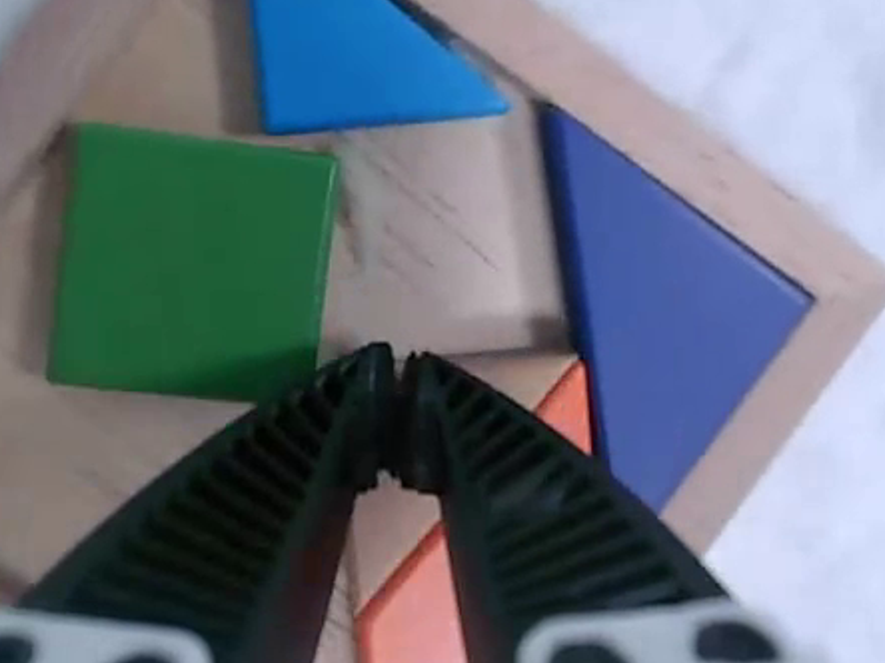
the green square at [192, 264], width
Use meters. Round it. 0.04 m
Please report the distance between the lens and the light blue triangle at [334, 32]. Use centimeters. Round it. 13 cm
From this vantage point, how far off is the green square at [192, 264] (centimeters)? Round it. 13 cm
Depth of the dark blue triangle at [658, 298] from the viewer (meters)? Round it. 0.13 m
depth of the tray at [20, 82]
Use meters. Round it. 0.13 m
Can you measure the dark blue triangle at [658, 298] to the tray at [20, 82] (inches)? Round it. 4 in
